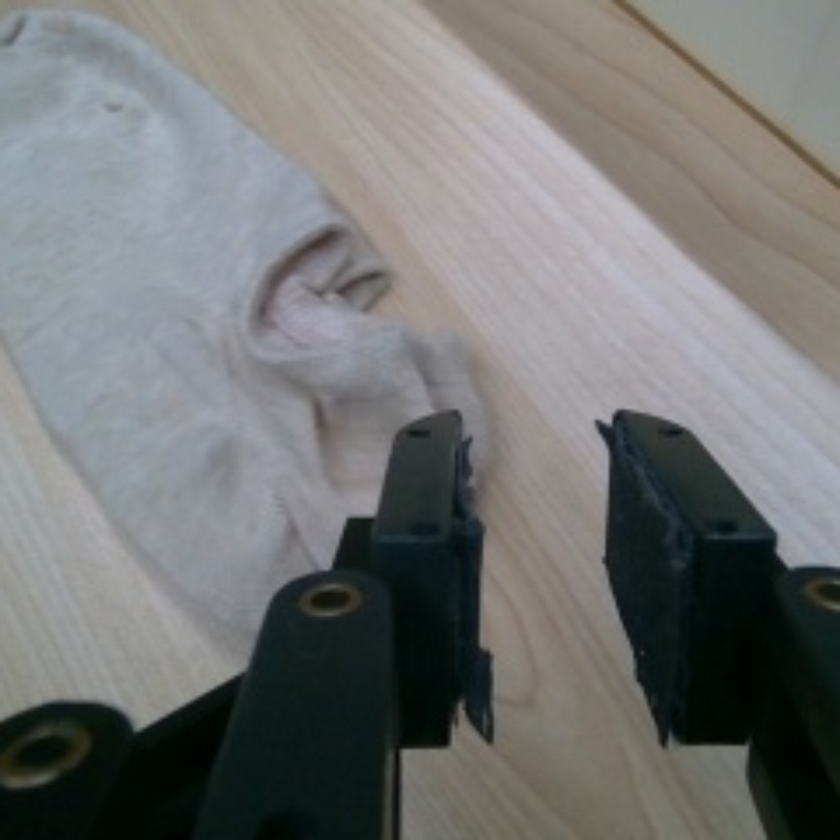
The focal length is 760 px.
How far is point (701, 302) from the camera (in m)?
0.182
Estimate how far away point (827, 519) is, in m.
0.161
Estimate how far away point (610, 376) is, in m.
0.176
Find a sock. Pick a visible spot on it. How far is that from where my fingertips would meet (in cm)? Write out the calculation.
Where the fingertips would meet: at (531, 464), depth ~ 11.2 cm
Sock: at (176, 274), depth ~ 19.2 cm
Ahead = object depth - fingertip depth = 19.2 - 11.2 = 8.0 cm
Right of the fingertips ~ -8.3 cm
Down from the fingertips ~ -4.3 cm
Straight-line distance = sqrt(ahead**2 + right**2 + down**2) = sqrt(8.0**2 + (-8.3)**2 + (-4.3)**2) = 12.3 cm
